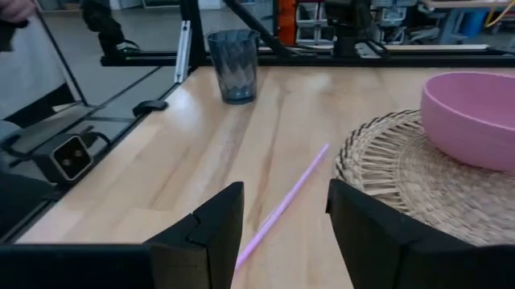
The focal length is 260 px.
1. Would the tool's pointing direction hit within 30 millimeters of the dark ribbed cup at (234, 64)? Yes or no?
No
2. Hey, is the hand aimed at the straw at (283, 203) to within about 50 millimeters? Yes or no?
No
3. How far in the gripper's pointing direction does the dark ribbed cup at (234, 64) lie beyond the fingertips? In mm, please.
The forward distance from the fingertips along the gripper's axis to the dark ribbed cup at (234, 64) is 359 millimeters.
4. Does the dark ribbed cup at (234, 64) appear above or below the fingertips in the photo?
In the photo, the dark ribbed cup at (234, 64) is above the fingertips.
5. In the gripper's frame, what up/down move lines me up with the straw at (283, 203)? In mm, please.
For the arm to point straight at the straw at (283, 203), its up/down shift in the gripper's own frame is 97 millimeters down.
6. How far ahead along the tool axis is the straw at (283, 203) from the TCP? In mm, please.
The gripper's remaining advance to be level with the straw at (283, 203) is 139 millimeters.
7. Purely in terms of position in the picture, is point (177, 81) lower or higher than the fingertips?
Point (177, 81) is higher in the picture.
